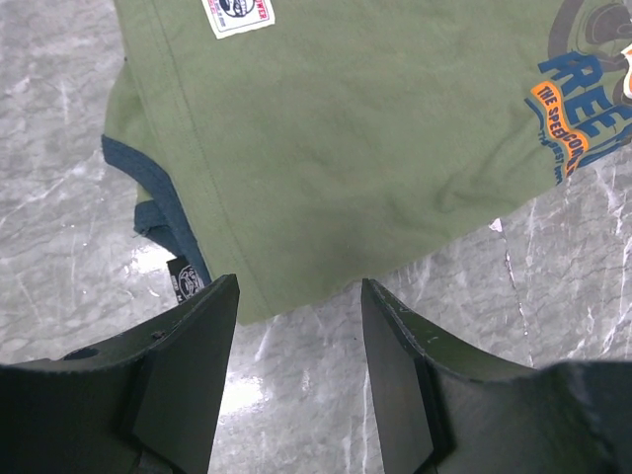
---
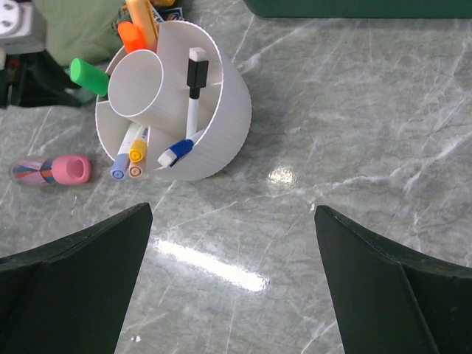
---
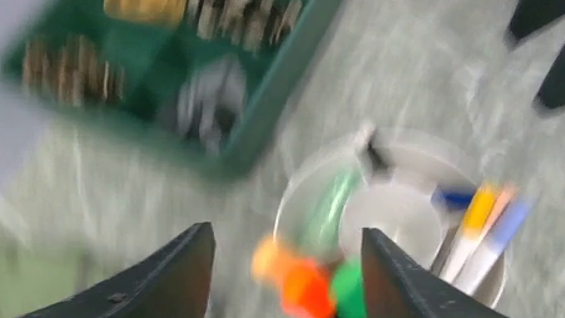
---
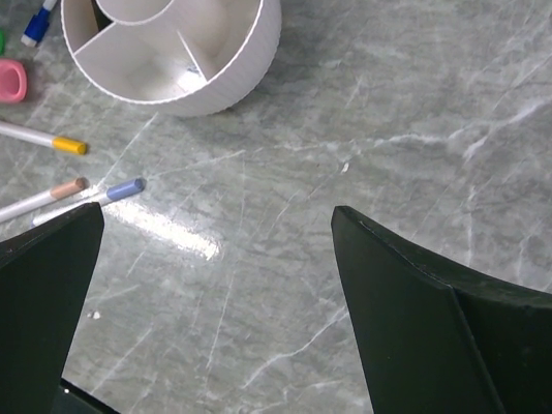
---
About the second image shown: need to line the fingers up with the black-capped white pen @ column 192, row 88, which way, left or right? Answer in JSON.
{"answer": "left"}
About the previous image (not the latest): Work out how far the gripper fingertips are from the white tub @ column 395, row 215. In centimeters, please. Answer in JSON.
{"answer_cm": 16.0}
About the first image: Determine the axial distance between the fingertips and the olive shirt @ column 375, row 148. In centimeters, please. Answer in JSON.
{"answer_cm": 13.0}
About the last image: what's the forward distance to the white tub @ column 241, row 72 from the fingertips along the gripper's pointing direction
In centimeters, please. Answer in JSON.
{"answer_cm": 13.8}
